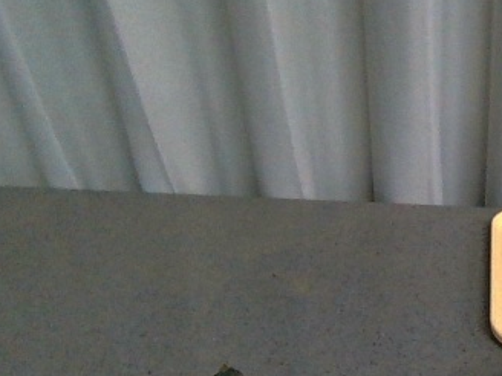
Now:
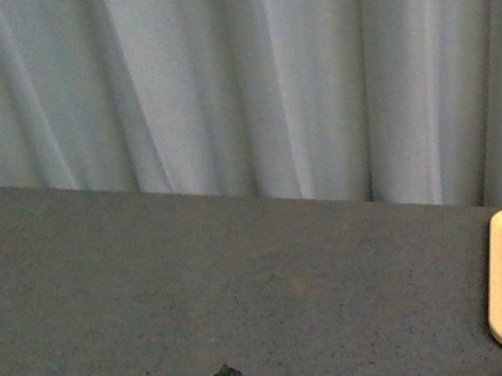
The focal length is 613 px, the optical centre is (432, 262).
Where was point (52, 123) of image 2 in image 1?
[54, 122]
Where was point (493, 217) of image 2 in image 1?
[494, 218]
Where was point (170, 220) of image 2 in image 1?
[172, 220]
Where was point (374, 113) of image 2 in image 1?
[375, 114]
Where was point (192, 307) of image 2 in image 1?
[193, 307]
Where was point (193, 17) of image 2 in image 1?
[195, 17]
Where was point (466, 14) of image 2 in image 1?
[467, 15]
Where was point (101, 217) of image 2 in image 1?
[103, 217]
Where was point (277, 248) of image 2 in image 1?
[279, 248]
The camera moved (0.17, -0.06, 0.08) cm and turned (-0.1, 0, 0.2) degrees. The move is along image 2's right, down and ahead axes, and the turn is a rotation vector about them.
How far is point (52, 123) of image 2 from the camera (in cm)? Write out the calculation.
Same point in image 1: (54, 122)
Lens distortion: small
Without the rotation = (54, 122) rotated by (0.1, 0, -0.2) degrees = (53, 122)
Shift in x = 53 − 52 = 1 px, too small to triangulate
Depth ≈ 67.4 cm
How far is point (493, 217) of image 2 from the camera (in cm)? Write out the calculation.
Same point in image 1: (494, 218)
Lens distortion: small
Without the rotation = (494, 218) rotated by (0.1, 0, -0.2) degrees = (494, 217)
Shift in x = 494 − 493 = 1 px, too small to triangulate
Depth ≈ 64.9 cm
